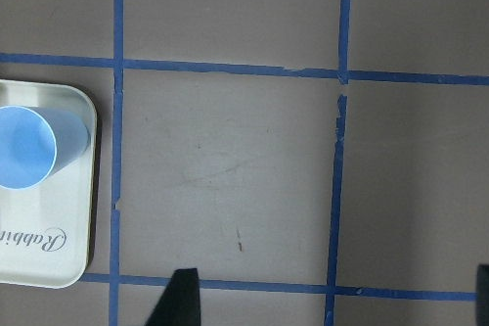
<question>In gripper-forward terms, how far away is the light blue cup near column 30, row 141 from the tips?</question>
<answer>31.3cm more.</answer>
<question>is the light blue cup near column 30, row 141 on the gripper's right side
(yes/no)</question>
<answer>no</answer>
